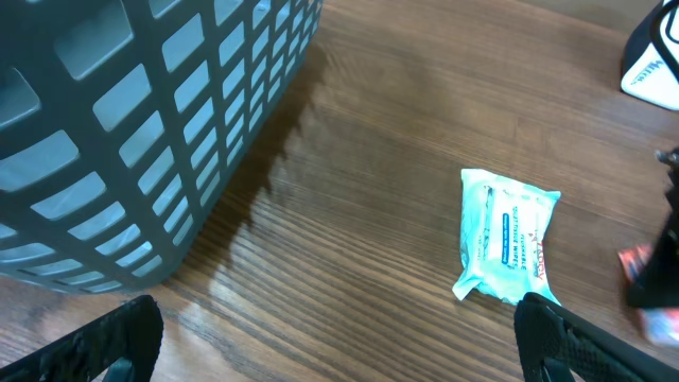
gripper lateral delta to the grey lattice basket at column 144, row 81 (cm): left 7.1
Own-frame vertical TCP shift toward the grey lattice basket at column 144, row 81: up
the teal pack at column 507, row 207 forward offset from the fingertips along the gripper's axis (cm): 17.4
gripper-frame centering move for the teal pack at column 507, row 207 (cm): right 13.6, down 6.2
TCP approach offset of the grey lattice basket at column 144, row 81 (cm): 6.0
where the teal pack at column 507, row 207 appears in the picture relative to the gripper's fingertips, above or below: above
